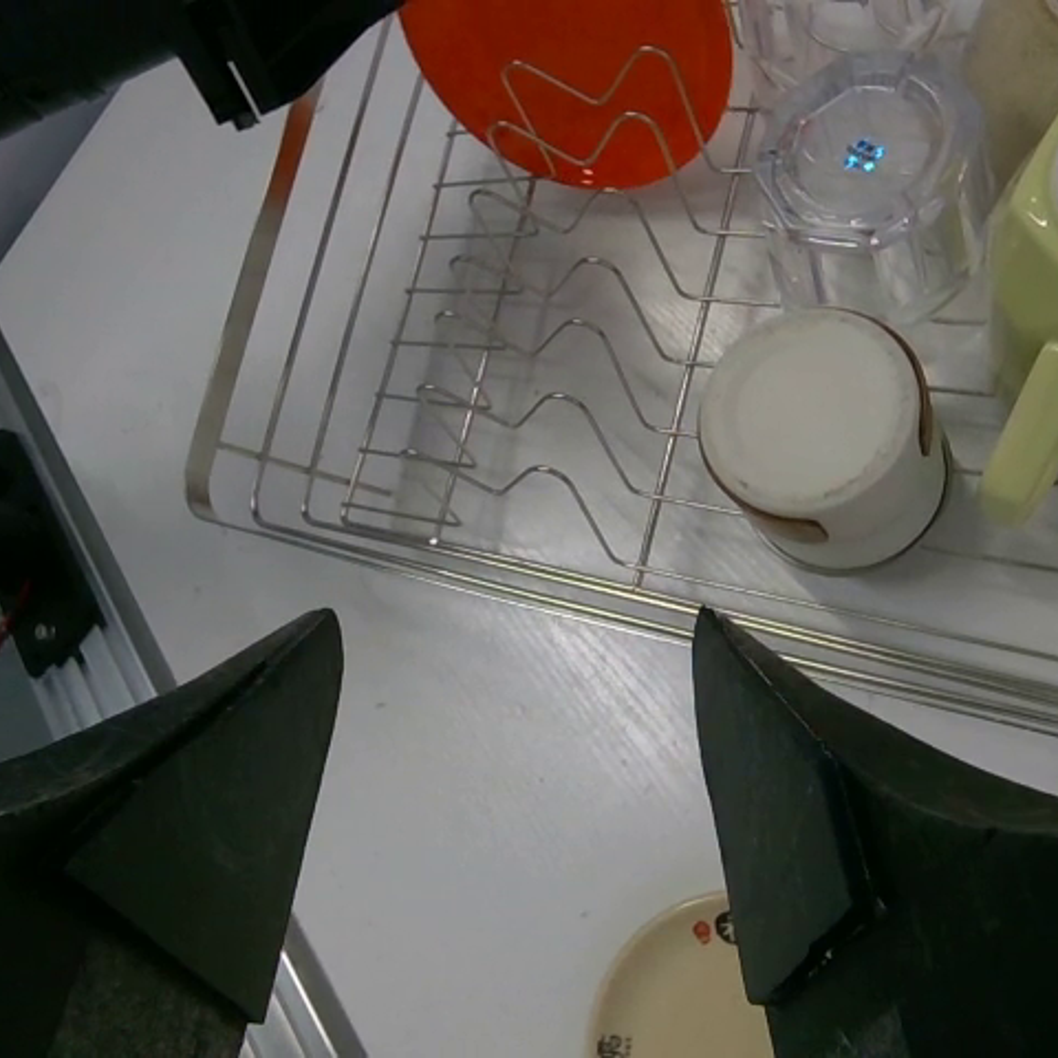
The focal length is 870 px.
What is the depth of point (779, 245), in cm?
29.1
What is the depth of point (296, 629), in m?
0.13
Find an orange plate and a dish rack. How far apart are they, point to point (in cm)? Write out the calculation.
Orange plate: at (583, 42), depth ≈ 35.2 cm
Dish rack: at (486, 439), depth ≈ 44.4 cm
Gap in the image plane ≈ 16.0 cm
Depth gap = 44.4 - 35.2 = 9.2 cm
Straight-line distance = √(gap in the image plane² + depth gap²) = √(16.0² + 9.2²) = 18.5 cm
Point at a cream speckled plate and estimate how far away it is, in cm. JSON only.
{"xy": [671, 1001], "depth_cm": 34.6}
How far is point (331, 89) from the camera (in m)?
0.56
